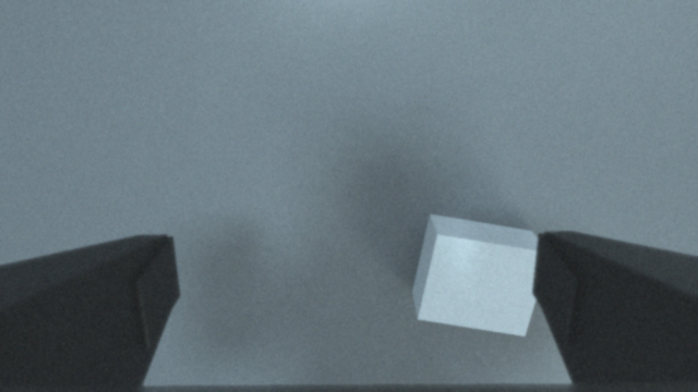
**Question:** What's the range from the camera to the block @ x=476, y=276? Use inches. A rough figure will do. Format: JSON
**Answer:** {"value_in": 8}

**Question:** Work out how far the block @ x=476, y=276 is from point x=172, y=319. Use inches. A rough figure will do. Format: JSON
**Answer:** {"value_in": 5}

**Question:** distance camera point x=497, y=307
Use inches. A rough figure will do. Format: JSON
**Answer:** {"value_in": 8}

